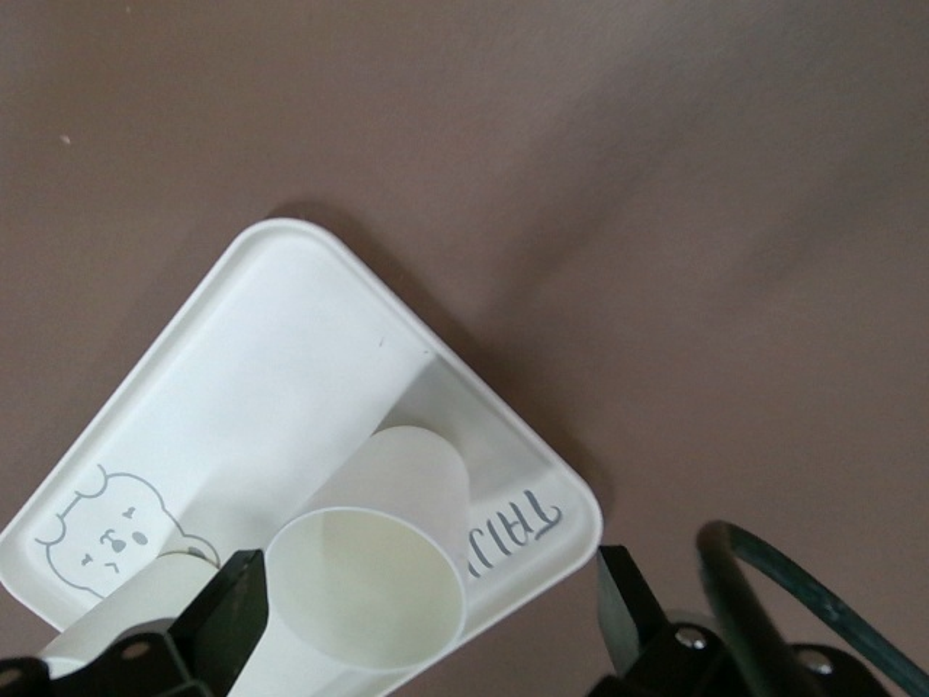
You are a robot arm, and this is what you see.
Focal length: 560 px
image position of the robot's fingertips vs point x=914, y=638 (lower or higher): higher
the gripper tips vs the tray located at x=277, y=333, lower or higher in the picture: lower
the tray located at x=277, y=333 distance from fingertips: 6 in
